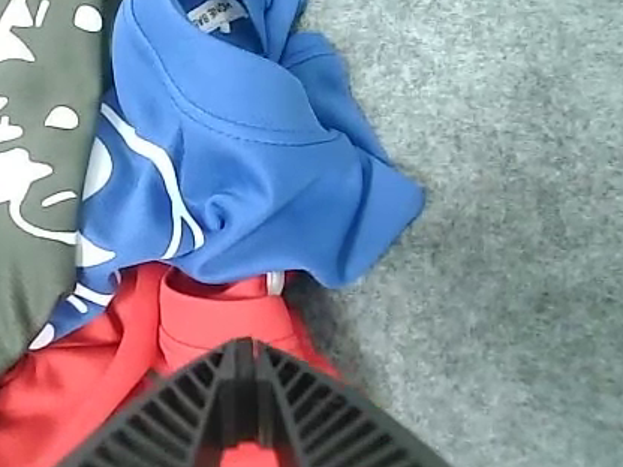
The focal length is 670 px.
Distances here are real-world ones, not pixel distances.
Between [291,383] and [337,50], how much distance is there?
0.18 m

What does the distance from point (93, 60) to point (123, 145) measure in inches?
1.25

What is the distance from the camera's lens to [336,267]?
0.731 ft

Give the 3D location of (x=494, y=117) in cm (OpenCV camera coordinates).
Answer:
(6.7, -4.3, 25.1)

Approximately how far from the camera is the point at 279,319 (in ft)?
0.68

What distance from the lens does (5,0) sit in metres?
0.24

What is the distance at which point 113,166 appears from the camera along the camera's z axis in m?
0.22

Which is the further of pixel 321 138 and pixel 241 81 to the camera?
pixel 321 138

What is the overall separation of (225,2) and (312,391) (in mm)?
185

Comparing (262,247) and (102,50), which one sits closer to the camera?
(262,247)

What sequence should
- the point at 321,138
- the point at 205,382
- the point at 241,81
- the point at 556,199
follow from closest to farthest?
the point at 205,382 → the point at 241,81 → the point at 321,138 → the point at 556,199

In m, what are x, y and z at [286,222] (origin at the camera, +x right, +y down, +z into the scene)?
(-0.008, -0.003, 0.211)

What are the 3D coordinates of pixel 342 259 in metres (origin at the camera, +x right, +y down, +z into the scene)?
(0.010, 0.009, 0.226)

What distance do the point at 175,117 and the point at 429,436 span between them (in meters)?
0.14

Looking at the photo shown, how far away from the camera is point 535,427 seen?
225 mm

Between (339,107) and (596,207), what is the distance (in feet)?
0.32

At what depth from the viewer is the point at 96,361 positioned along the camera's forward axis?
0.720 feet

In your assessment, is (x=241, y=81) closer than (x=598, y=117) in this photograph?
Yes

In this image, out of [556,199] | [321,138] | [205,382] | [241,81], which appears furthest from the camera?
[556,199]

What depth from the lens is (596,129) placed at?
0.801 feet

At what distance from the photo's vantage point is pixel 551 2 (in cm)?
25.9

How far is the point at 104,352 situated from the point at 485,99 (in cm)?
16.3

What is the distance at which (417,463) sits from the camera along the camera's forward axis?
94 mm
